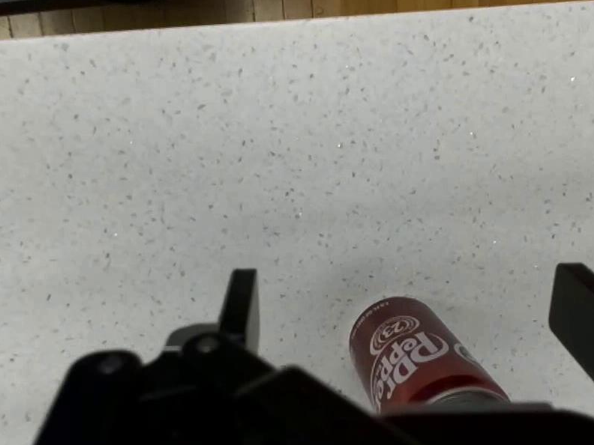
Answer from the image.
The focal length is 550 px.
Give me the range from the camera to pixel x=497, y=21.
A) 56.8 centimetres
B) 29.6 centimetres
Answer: B
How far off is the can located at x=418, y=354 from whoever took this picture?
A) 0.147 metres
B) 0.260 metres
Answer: B
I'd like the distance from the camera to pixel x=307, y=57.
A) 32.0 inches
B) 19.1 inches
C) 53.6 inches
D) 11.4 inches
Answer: D
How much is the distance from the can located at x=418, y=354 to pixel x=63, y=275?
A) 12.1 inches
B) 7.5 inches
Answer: B
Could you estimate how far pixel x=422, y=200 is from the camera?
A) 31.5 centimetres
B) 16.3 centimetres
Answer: A
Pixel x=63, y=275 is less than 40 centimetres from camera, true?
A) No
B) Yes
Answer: B
